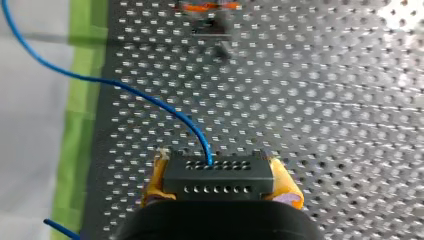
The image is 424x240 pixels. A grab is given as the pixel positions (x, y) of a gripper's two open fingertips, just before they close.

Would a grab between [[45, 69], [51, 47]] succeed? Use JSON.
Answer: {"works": false, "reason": "off_balance"}

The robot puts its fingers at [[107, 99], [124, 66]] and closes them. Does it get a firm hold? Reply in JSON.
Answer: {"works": true}

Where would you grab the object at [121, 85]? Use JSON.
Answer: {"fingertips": [[114, 95], [120, 71]]}

